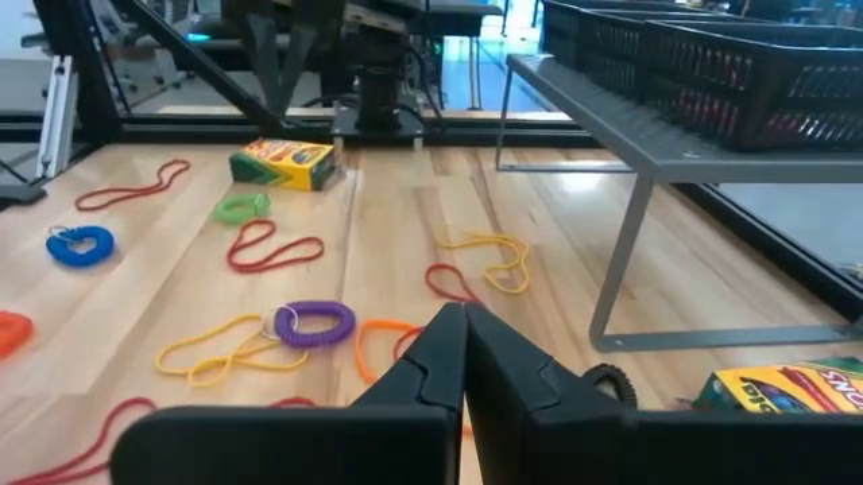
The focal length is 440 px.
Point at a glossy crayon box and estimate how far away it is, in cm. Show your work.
Pixel: (286, 163)
Edge pixels: (231, 157), (333, 169)
Span in the image = sqrt((333 - 231)^2 + (169 - 157)^2) = 103 px
Physical span: about 11.1 cm
Distance from the camera = focal length * physical span / span in the image = 440 * 11.1 / 103 = 47.4 cm
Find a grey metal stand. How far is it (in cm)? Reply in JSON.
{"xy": [669, 156], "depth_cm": 22.8}
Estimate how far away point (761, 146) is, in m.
0.230
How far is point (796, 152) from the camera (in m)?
0.237
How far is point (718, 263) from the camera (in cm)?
39.5
